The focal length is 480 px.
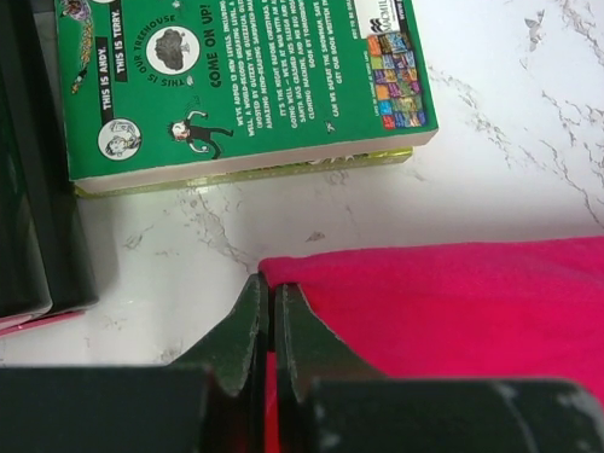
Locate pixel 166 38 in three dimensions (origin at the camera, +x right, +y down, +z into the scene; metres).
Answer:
(-0.074, -0.102, 0.251)

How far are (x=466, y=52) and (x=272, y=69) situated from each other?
14.3 centimetres

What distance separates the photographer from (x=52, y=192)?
0.23 meters

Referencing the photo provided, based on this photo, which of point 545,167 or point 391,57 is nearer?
point 391,57

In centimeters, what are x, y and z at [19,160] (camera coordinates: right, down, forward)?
(-12.5, -2.9, 20.2)

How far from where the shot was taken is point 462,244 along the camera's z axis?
0.757 ft

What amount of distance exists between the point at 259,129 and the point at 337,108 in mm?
44

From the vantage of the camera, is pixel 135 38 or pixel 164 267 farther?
pixel 164 267

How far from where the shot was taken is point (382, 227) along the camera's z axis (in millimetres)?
297

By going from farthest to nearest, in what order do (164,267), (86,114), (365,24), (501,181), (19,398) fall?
1. (501,181)
2. (164,267)
3. (365,24)
4. (86,114)
5. (19,398)

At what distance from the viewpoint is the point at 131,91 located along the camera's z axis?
24.5cm

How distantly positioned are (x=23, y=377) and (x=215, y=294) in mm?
254

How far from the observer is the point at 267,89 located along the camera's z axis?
9.90 inches

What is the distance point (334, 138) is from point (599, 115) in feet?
0.63

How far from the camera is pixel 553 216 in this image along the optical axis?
0.30 m

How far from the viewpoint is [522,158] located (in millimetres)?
309

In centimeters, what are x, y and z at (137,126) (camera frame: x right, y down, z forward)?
(-8.6, -5.2, 24.3)

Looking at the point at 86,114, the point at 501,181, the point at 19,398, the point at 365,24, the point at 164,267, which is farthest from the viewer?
the point at 501,181

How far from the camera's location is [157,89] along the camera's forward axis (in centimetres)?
24.6

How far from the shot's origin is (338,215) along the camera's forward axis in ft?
0.97

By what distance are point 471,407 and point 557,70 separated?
0.35 meters

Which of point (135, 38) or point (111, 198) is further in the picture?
point (111, 198)

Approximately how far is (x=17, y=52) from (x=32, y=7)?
62 millimetres
